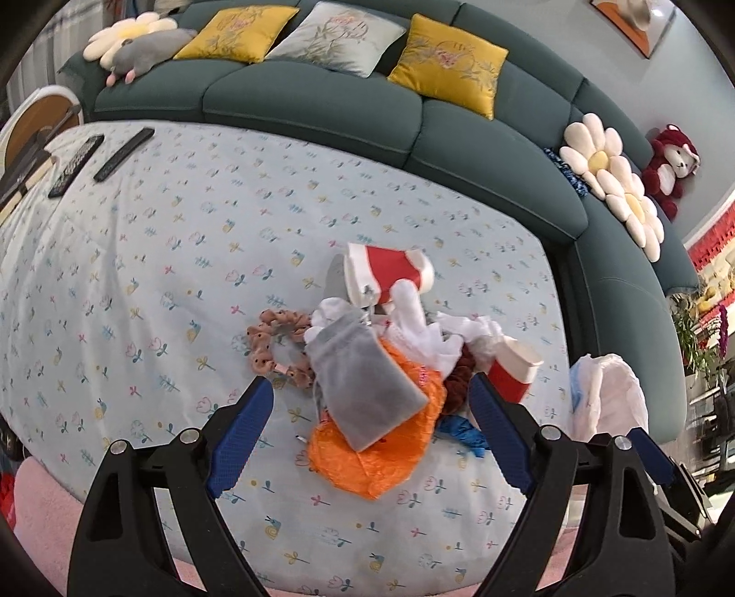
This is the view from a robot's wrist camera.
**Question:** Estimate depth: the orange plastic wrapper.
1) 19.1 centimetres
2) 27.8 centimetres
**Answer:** 1

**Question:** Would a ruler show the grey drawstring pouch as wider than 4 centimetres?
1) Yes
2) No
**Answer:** 1

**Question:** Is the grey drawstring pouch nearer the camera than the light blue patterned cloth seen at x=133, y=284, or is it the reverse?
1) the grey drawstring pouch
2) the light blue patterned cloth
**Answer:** 1

